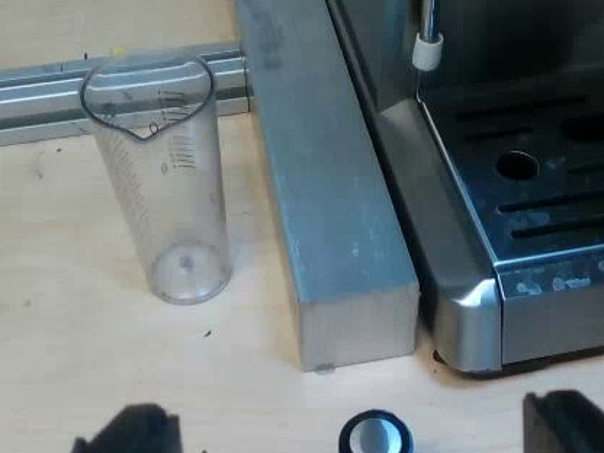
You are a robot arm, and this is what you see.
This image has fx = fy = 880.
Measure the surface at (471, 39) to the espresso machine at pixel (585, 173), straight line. 82mm.
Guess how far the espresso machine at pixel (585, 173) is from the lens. 389mm.
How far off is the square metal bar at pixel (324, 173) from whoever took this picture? 403mm.
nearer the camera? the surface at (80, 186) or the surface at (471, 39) The surface at (471, 39).
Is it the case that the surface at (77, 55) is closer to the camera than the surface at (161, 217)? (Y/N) N.
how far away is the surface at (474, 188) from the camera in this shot 385mm.
